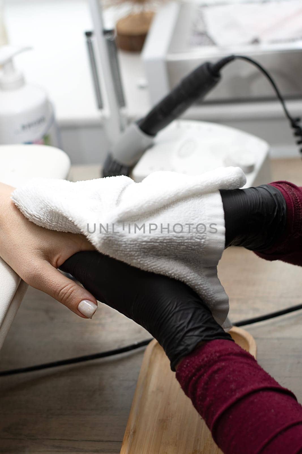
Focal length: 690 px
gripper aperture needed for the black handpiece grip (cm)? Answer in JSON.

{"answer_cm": 3.0}

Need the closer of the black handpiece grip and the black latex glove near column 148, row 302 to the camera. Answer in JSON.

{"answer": "black latex glove"}

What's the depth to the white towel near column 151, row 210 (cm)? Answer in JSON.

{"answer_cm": 59.5}

